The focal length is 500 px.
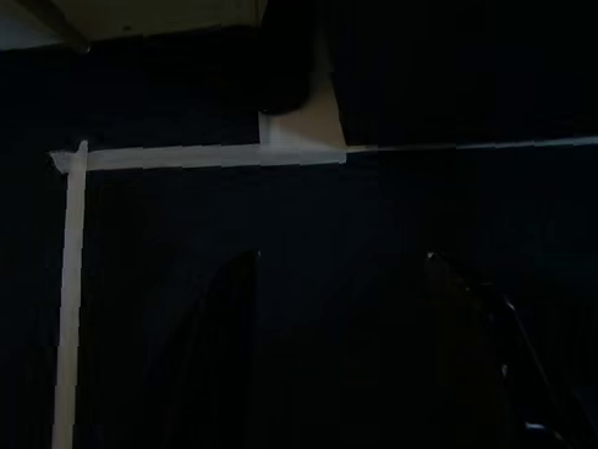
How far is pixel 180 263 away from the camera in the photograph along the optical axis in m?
0.689

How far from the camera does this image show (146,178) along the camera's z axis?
2.318 feet

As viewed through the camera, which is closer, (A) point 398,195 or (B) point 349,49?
(B) point 349,49

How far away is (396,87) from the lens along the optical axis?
0.457 metres

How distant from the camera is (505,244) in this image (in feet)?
2.091

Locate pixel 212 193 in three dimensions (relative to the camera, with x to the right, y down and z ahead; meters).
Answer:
(-0.120, -0.043, 0.692)

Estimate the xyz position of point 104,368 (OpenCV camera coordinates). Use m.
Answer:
(-0.265, 0.197, 0.688)

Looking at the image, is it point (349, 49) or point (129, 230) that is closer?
point (349, 49)

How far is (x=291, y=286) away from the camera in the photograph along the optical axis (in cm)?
66.5

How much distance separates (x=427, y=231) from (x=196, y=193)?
1.044 ft

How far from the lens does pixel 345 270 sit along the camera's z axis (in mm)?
659

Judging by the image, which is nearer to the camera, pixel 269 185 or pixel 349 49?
pixel 349 49

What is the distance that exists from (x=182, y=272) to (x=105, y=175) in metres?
0.182

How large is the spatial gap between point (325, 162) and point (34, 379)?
19.85 inches

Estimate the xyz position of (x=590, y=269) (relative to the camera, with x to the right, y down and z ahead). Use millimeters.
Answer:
(366, 57, 621)

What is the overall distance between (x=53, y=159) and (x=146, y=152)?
0.470 feet

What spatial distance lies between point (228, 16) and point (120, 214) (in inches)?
12.79

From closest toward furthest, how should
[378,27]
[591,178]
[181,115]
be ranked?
[378,27], [591,178], [181,115]

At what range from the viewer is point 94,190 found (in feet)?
2.344

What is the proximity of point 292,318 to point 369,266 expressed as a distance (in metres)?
0.123

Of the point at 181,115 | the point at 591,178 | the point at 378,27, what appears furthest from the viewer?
the point at 181,115

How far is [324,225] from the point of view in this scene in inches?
26.30

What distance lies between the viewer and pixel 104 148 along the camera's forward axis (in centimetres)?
71.9
